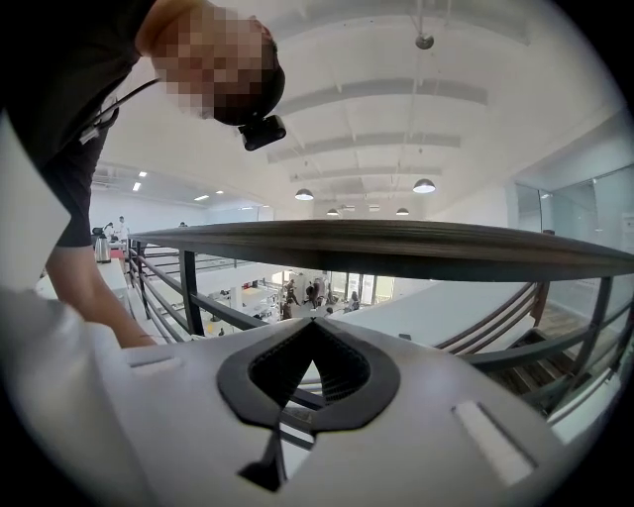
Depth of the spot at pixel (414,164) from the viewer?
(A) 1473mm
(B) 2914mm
(B)
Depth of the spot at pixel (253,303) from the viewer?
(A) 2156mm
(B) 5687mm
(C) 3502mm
(C)
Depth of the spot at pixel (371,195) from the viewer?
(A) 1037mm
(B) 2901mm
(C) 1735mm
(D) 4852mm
(D)
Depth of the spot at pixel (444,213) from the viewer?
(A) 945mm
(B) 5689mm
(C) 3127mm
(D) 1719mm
(C)
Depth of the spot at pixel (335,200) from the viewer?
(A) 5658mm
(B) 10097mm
(A)
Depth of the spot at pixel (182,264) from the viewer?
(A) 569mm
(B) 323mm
(B)
